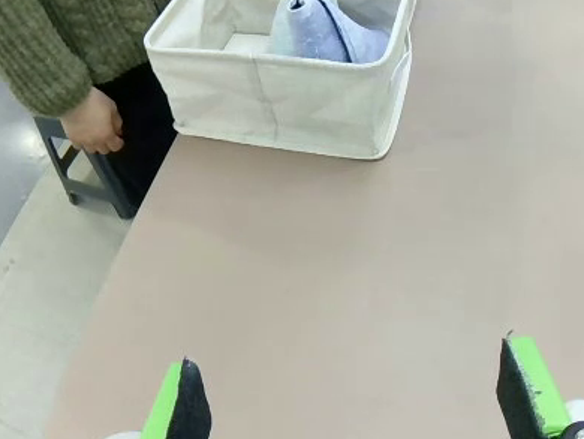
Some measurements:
From the look of it, the bins at 268,84 are 56.1 centimetres from the camera.
From the camera's viewpoint, the closer of the surface at 204,72 and the surface at 276,405 is the surface at 276,405.
Along the camera's viewing axis, the surface at 225,134 is 65.0 centimetres out.
The surface at 331,286 and the bins at 268,84 are 22.0 centimetres apart.
From the lens, the surface at 331,286 is about 53.9 centimetres away.
